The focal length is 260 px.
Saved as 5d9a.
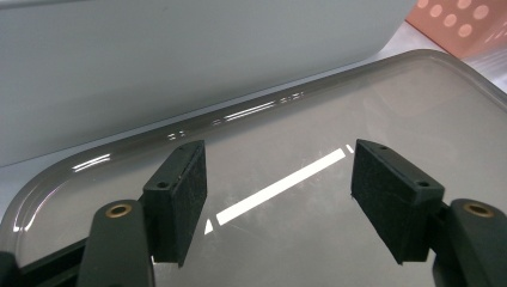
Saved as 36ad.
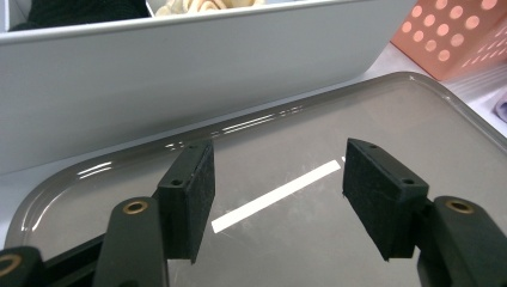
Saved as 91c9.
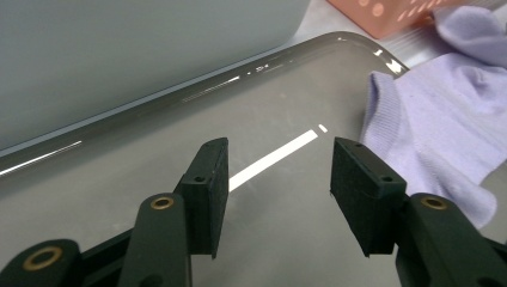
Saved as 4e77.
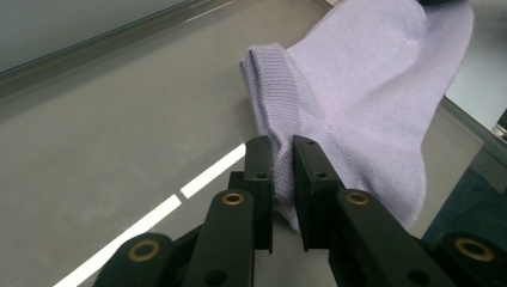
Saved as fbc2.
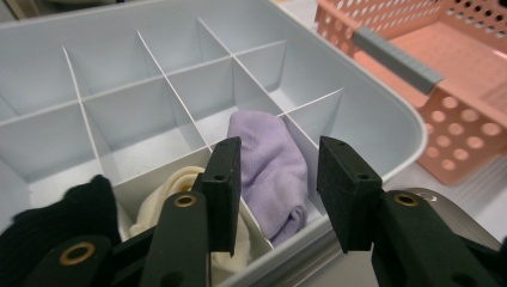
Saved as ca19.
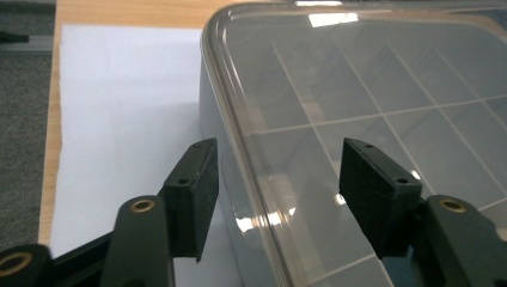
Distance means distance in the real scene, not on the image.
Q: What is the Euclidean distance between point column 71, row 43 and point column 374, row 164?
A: 0.258 m
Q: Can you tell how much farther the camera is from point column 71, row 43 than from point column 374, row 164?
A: 0.142 m
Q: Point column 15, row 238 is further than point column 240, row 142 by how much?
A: 0.528 m
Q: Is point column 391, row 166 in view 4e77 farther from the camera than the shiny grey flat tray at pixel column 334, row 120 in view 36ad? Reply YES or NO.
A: NO
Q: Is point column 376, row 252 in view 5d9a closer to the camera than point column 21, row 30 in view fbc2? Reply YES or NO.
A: YES
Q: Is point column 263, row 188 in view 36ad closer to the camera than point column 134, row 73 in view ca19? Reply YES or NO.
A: YES
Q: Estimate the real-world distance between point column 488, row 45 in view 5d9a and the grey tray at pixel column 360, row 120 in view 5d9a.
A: 0.161 m
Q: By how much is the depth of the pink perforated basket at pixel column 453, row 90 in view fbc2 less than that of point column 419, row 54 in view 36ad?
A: 0.070 m
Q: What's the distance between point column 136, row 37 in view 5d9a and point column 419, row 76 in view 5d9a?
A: 0.202 m
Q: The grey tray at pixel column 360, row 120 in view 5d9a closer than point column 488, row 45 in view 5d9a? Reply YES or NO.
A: YES
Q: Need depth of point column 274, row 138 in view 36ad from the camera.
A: 0.170 m
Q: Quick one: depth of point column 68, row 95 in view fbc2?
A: 0.244 m
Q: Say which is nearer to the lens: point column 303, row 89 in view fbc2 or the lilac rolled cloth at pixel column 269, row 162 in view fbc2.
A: the lilac rolled cloth at pixel column 269, row 162 in view fbc2
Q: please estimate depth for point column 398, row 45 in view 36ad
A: 0.259 m
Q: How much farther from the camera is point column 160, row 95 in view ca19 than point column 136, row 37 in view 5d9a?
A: 0.123 m
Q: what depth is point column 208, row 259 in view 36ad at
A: 0.121 m
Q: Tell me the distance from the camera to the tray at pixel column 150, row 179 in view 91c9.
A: 0.127 m
